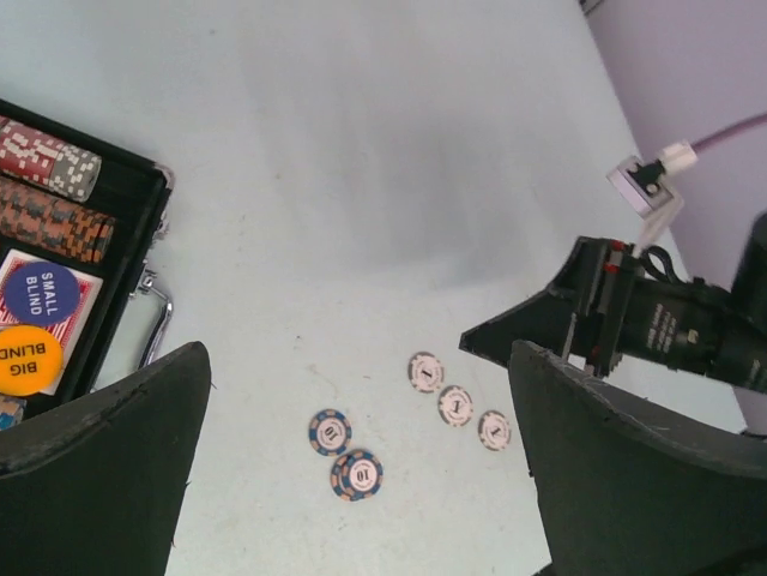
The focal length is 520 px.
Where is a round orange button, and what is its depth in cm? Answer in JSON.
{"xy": [23, 354], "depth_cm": 35.3}
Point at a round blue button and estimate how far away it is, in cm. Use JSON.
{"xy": [41, 287], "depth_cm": 36.8}
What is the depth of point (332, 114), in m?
0.55
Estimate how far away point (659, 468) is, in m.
0.07
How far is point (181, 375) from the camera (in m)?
0.13
